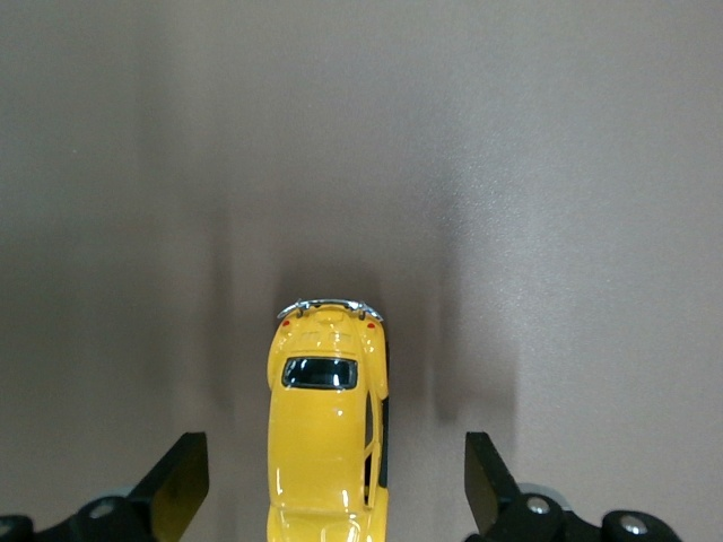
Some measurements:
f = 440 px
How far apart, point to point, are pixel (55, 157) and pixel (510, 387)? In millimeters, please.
212 mm

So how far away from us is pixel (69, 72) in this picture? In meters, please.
0.181 m

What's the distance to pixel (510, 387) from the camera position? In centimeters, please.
17.3 cm

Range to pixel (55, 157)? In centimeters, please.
18.5 cm

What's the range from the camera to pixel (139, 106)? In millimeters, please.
180 mm

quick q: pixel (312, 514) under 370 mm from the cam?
yep

